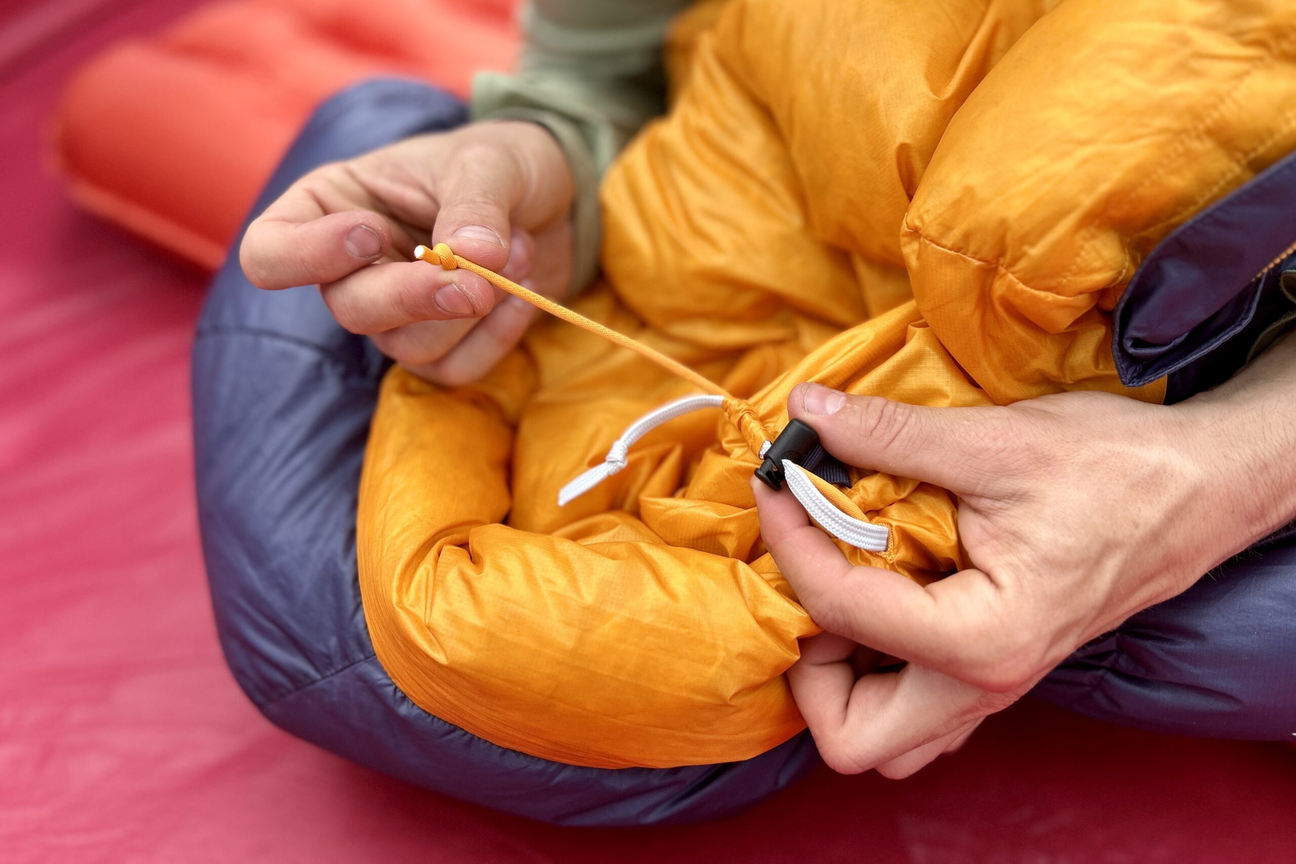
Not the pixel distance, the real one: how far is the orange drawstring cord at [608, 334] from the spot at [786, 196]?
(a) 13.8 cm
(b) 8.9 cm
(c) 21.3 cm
b
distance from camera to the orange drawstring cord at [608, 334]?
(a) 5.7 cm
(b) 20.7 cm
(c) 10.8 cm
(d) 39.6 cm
d
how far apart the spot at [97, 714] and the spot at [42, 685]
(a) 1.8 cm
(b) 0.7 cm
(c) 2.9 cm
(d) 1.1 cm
c
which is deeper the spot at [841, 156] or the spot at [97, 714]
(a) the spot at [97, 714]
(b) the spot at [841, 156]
a
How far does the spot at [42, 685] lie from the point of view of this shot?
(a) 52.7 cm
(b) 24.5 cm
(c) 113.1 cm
a
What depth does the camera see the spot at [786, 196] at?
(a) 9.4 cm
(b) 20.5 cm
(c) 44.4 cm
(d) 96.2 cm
c
